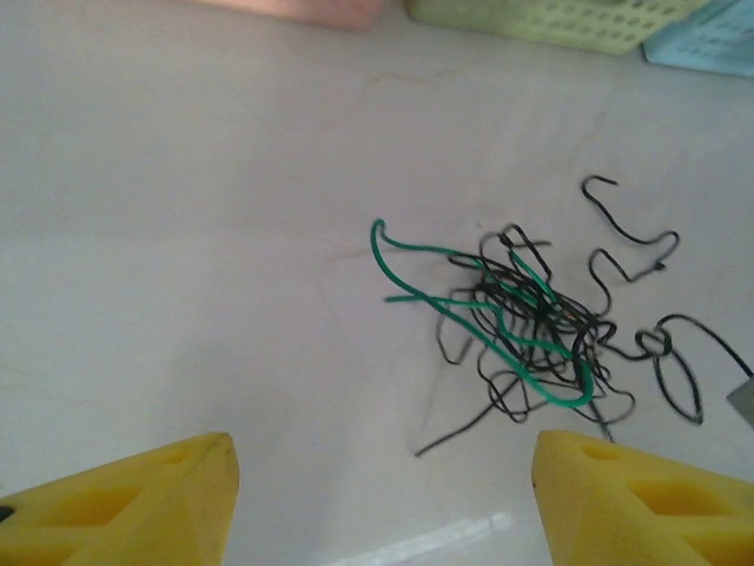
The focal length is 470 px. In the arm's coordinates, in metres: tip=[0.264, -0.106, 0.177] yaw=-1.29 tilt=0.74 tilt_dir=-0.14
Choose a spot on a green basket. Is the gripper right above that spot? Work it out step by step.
Green basket: pixel (608, 26)
Spot straight below the gripper: (276, 412)
Gap right in the image: about 0.217 m
Gap up in the image: about 0.262 m
Image right, in the arm's axes = (cos(yaw), sin(yaw)) = (cos(-1.29), sin(-1.29)) = (0.277, -0.961)
Image up, in the arm's axes = (-sin(yaw), cos(yaw)) = (0.961, 0.277)
Move = gap right * image right + gap up * image up = 0.217 * (0.277, -0.961) + 0.262 * (0.961, 0.277) = (0.312, -0.136) m
New position = tip + move = (0.264, -0.106) + (0.312, -0.136) = (0.576, -0.242) m
Length of the move = sqrt(0.312^2 + (-0.136)^2) = 0.340 m
Lined up (within 0.02 m)? 0.340 >= 0.02, so no
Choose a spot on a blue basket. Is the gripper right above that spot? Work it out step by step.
Blue basket: pixel (713, 41)
Spot straight below the gripper: (276, 412)
Gap right in the image: about 0.316 m
Gap up in the image: about 0.271 m
Image right, in the arm's axes = (cos(yaw), sin(yaw)) = (cos(-1.29), sin(-1.29)) = (0.277, -0.961)
Image up, in the arm's axes = (-sin(yaw), cos(yaw)) = (0.961, 0.277)
Move = gap right * image right + gap up * image up = 0.316 * (0.277, -0.961) + 0.271 * (0.961, 0.277) = (0.348, -0.229) m
New position = tip + move = (0.264, -0.106) + (0.348, -0.229) = (0.612, -0.335) m
Length of the move = sqrt(0.348^2 + (-0.229)^2) = 0.417 m
Lined up (within 0.02 m)? 0.417 >= 0.02, so no
